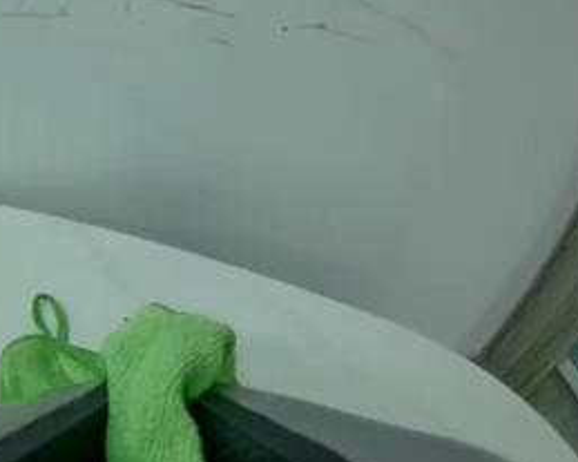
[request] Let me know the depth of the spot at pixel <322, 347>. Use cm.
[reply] approximately 22.7 centimeters
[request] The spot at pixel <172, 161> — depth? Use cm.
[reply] approximately 28.9 centimeters
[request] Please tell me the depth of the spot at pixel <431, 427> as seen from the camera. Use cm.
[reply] approximately 20.2 centimeters
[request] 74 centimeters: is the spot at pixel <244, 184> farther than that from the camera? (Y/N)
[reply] N
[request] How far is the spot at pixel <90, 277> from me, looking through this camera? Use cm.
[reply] approximately 19.7 centimeters
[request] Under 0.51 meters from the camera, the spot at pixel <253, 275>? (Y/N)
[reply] Y
